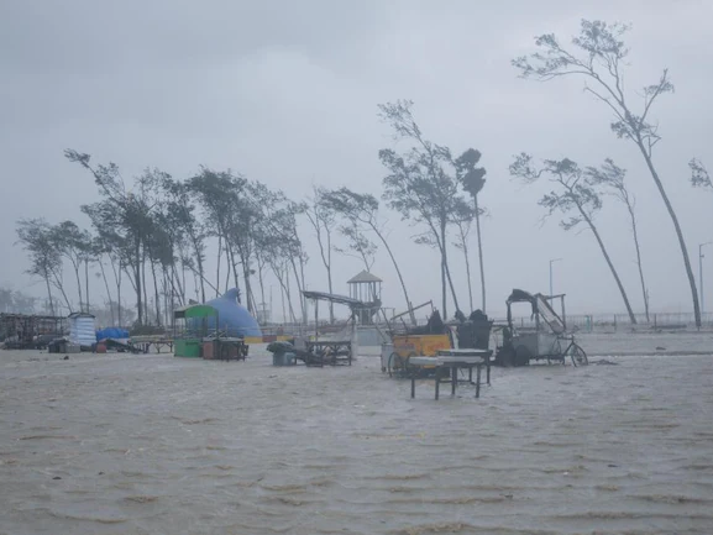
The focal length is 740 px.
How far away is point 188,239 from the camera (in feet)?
203

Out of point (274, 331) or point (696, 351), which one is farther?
point (274, 331)

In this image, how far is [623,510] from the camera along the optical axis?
16.0ft

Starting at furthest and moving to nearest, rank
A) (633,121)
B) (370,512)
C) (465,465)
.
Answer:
(633,121) → (465,465) → (370,512)

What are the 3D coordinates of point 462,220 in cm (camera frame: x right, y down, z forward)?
(754, -334, 5275)

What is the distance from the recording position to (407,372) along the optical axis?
16.2 m

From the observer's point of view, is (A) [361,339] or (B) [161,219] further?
(B) [161,219]

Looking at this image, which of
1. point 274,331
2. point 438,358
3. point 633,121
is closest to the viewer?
point 438,358

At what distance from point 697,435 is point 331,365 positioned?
15.3 meters

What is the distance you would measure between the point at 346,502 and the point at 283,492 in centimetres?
57

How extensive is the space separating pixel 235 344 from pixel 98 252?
4729cm

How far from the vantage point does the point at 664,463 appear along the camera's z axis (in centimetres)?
619

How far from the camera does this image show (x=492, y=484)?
562cm

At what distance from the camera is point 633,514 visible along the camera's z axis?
4777 mm

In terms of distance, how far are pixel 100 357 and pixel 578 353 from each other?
19.0 metres

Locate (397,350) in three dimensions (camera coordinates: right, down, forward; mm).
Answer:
(905, 1850, 16502)

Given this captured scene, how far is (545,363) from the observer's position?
19.8m

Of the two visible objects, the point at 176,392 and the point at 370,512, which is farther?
the point at 176,392

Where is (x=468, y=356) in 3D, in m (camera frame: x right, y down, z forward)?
(1.87, 1.49, 12.38)

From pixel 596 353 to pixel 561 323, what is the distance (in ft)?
10.8

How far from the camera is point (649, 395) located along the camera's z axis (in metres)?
10.9

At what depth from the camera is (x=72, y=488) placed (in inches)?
224

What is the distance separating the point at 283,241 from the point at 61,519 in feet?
191
